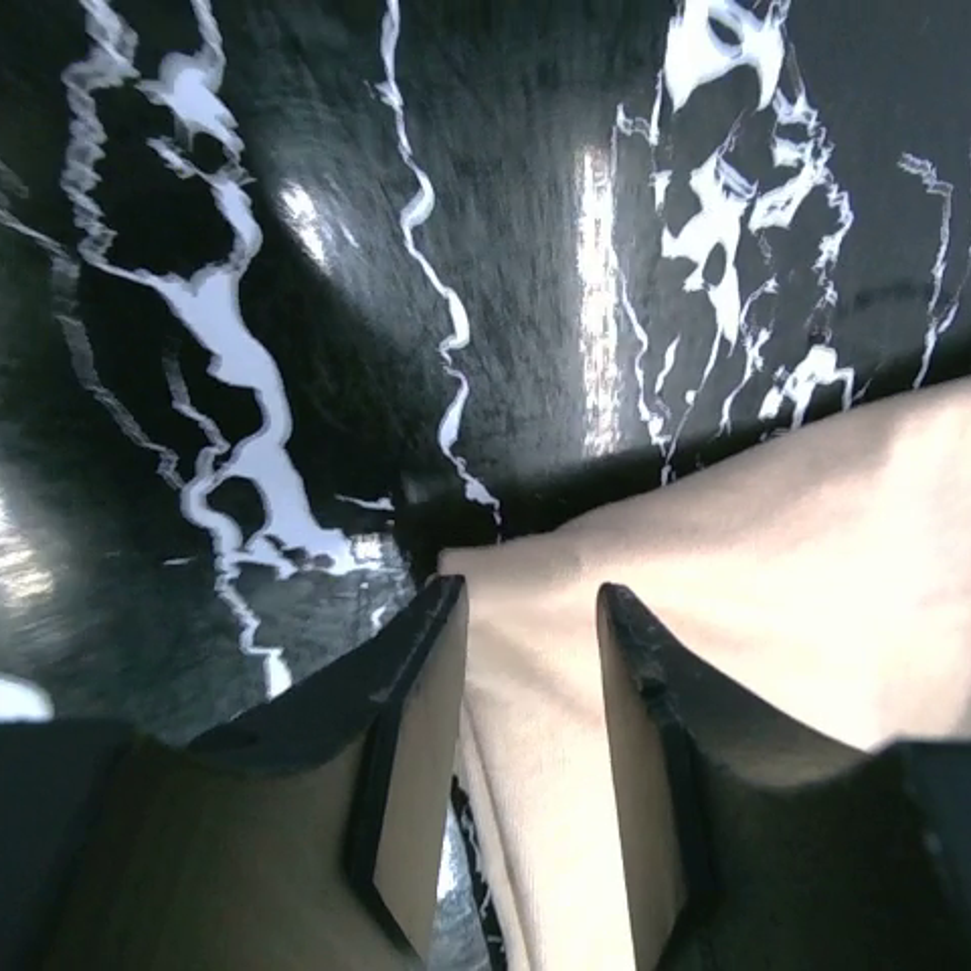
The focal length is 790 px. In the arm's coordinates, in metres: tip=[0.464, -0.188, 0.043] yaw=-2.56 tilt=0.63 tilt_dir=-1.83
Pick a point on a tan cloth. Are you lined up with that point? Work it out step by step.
Tan cloth: pixel (909, 567)
Where the gripper would land if lowered vertically: (502, 565)
Offset right in the image: about 0.120 m
Offset up in the image: about -0.031 m
Image right, in the arm's axes = (cos(yaw), sin(yaw)) = (cos(-2.56), sin(-2.56)) = (-0.836, -0.549)
Image up, in the arm's axes = (-sin(yaw), cos(yaw)) = (0.549, -0.836)
Move = offset right * image right + offset up * image up = 0.120 * (-0.836, -0.549) + (-0.031) * (0.549, -0.836) = (-0.117, -0.040) m
Goal = tip + move = (0.464, -0.188) + (-0.117, -0.040) = (0.347, -0.228) m
Length of the move = sqrt((-0.117)^2 + (-0.040)^2) = 0.124 m
Lined up (within 0.02 m)? 0.124 >= 0.02, so no
